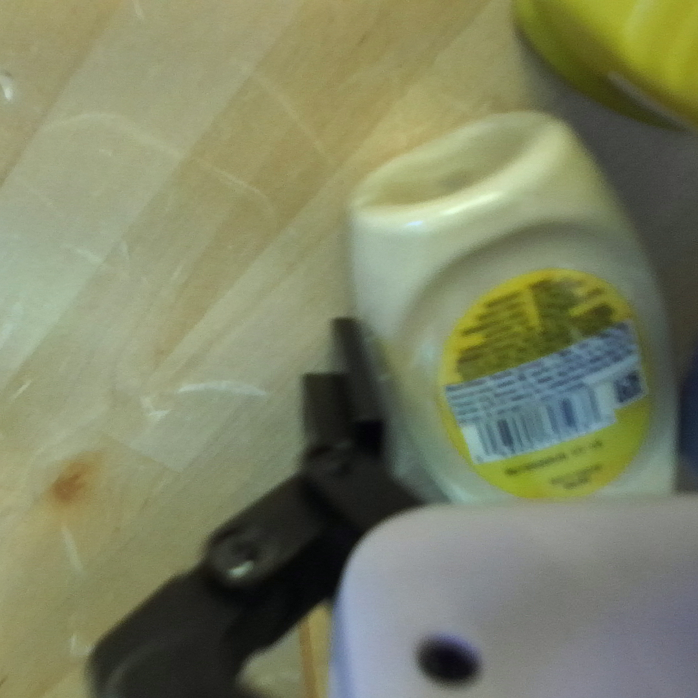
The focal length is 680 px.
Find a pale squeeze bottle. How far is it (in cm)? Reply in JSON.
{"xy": [395, 291], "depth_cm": 13.2}
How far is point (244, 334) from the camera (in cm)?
17.5
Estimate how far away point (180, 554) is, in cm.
22.1
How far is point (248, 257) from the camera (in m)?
0.16
